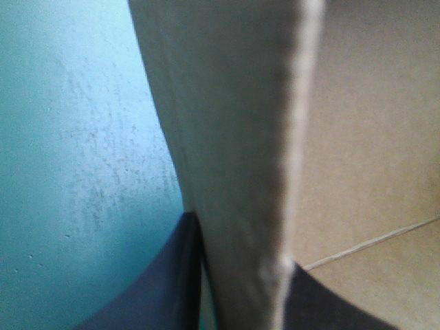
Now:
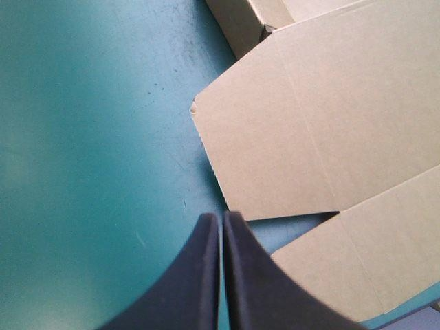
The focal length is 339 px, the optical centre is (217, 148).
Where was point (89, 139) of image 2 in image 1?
out of view
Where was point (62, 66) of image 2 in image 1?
out of view
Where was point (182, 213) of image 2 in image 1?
out of view
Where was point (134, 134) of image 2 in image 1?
out of view
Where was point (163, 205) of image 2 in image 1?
out of view
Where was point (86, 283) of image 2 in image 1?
out of view
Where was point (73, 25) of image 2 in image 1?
out of view
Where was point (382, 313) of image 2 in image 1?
out of view
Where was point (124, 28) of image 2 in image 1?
out of view
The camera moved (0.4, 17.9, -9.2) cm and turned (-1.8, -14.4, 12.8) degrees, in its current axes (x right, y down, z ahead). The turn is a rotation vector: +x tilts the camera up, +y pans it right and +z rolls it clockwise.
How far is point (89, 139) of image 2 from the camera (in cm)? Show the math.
Same point in image 1: out of view, so can't triangulate
Depth ≈ 36.6 cm
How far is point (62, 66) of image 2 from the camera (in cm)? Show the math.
Same point in image 1: out of view, so can't triangulate
Depth ≈ 39.7 cm
